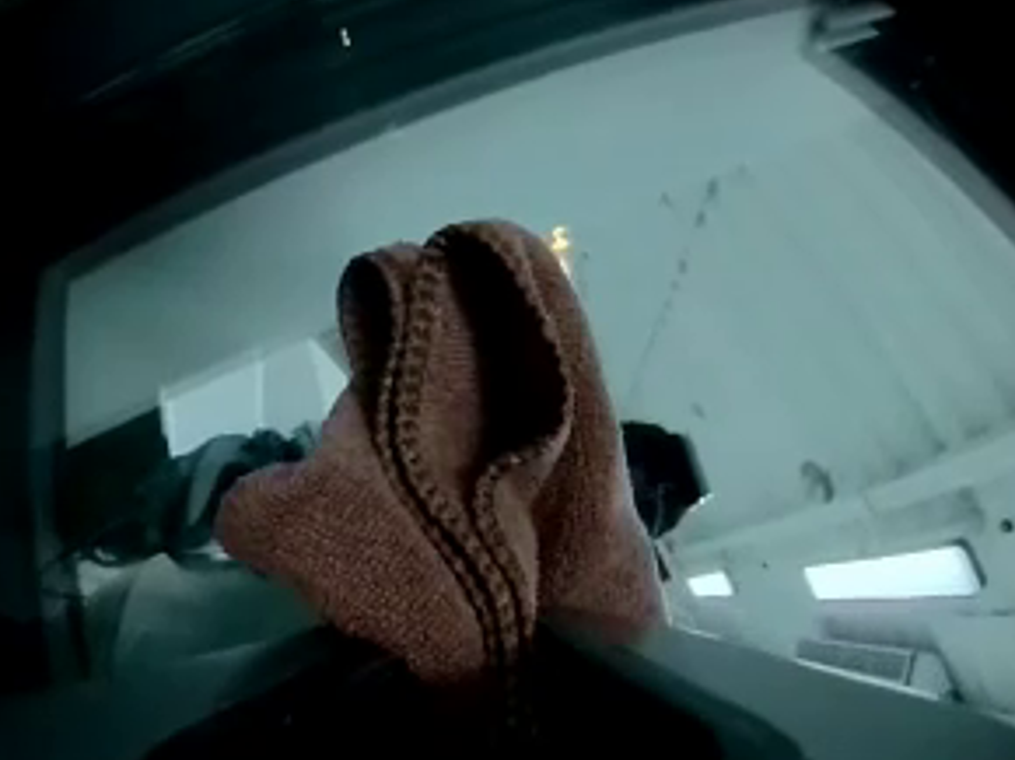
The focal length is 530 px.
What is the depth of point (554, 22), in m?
0.341
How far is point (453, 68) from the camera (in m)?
0.345
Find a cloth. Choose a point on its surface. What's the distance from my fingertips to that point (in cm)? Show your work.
Where the fingertips would meet: at (463, 600), depth ~ 10.7 cm
Cloth: at (456, 506), depth ~ 9.4 cm
Forward = object depth - fingertip depth = 9.4 - 10.7 = -1.3 cm
Right of the fingertips ~ 0.0 cm
Down from the fingertips ~ -2.5 cm
Distance = sqrt(forward**2 + right**2 + down**2) = sqrt((-1.3)**2 + 0.0**2 + (-2.5)**2) = 2.8 cm
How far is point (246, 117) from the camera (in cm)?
31.2
